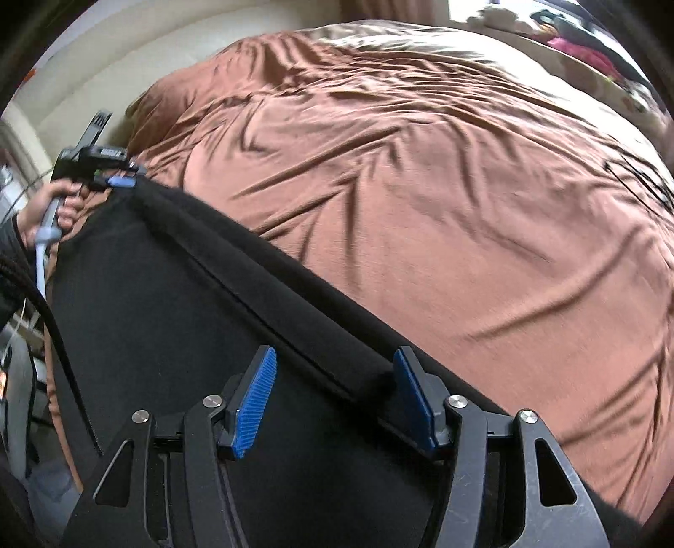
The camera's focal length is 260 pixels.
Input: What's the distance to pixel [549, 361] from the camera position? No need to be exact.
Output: I'd say 0.14m.
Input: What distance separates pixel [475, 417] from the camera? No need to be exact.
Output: About 0.06m from the camera.
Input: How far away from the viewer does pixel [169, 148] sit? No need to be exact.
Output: About 0.44m.
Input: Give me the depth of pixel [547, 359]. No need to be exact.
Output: Somewhere near 0.14m.
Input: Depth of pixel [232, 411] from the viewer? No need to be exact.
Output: 0.07m from the camera.
